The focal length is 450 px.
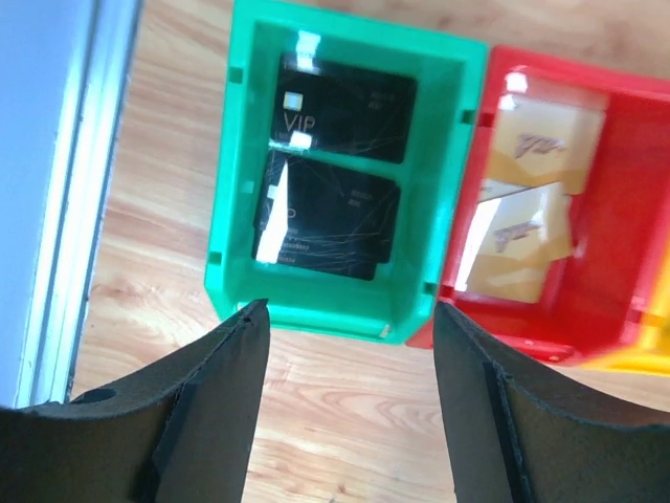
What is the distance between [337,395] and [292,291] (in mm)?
99

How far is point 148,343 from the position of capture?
1.078 ft

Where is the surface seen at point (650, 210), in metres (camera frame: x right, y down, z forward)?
(0.174, -0.023, 0.241)

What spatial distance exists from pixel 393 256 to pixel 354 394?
0.11 metres

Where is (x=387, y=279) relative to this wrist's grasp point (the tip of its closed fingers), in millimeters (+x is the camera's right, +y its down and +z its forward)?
(32, 0, 164)

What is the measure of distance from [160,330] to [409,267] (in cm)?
18.5

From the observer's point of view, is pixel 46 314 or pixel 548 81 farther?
pixel 46 314

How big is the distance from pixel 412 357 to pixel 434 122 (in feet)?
0.57

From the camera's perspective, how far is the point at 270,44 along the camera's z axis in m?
0.24

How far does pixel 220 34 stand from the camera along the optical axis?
0.28 m

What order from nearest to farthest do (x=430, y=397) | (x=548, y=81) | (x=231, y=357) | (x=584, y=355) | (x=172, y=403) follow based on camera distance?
(x=172, y=403) → (x=231, y=357) → (x=548, y=81) → (x=584, y=355) → (x=430, y=397)

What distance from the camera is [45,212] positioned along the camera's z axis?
32.5 centimetres

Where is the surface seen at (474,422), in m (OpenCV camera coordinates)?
(0.030, 0.037, 0.096)

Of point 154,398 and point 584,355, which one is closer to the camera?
point 154,398

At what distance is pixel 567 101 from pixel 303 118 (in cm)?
16.6

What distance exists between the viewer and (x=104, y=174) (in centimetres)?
30.8

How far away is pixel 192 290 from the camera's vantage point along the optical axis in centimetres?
31.9

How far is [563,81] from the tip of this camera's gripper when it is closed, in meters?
0.16

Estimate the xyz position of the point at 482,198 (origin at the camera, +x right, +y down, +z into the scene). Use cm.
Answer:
(9.8, -3.5, 29.7)

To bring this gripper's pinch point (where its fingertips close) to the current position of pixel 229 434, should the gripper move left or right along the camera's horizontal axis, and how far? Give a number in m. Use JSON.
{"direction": "left", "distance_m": 0.028}

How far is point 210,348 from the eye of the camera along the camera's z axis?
100 mm

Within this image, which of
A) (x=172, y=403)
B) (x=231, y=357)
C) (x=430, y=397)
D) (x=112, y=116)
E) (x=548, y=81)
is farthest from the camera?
(x=430, y=397)

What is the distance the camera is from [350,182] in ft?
0.97

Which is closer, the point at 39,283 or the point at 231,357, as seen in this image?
the point at 231,357

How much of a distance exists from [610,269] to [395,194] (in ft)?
0.46

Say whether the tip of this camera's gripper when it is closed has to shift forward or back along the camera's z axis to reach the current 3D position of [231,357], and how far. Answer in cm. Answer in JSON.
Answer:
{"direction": "back", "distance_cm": 4.9}

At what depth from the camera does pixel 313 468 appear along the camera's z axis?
0.36 meters
